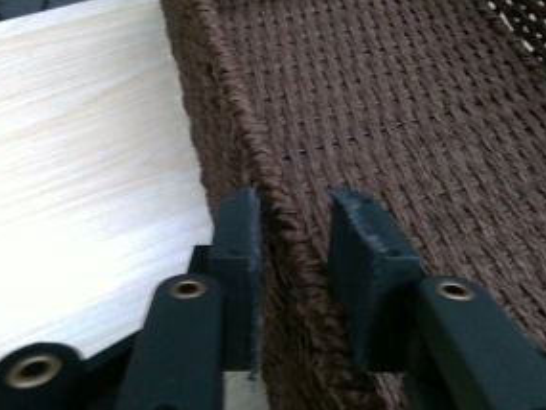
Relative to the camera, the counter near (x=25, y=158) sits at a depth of 25 cm.
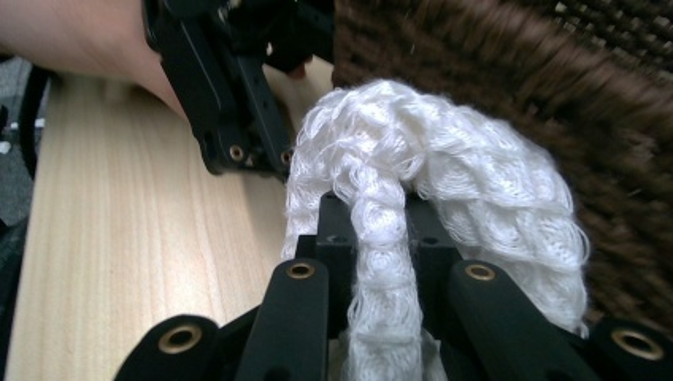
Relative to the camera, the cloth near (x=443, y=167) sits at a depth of 9 cm.
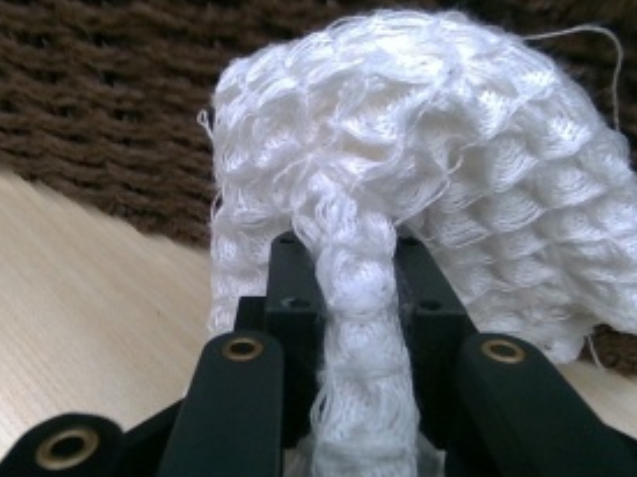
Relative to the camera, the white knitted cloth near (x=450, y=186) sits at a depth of 9 cm.
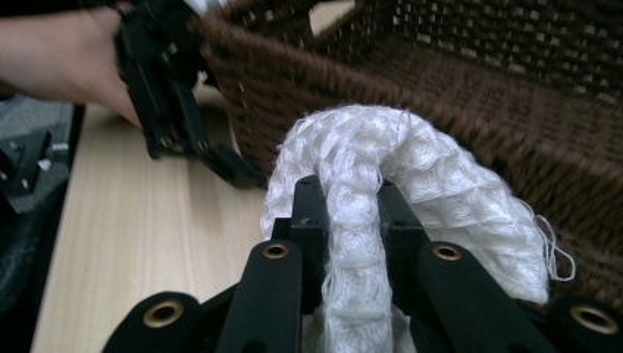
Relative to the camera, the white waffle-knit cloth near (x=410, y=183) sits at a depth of 10 cm.
